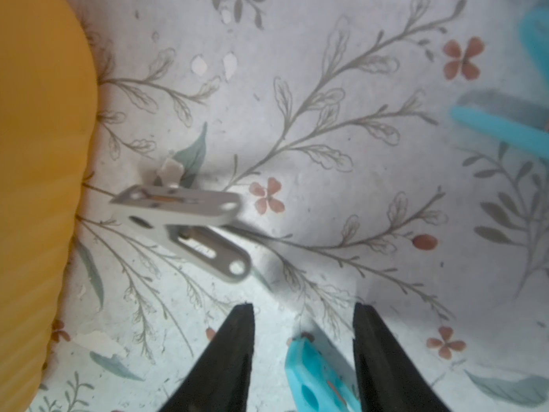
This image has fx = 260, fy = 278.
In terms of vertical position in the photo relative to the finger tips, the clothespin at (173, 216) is further up.
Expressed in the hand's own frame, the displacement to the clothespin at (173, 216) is 4.7 centimeters left, 3.2 centimeters up and 1.5 centimeters forward.
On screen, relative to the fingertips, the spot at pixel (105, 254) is higher.
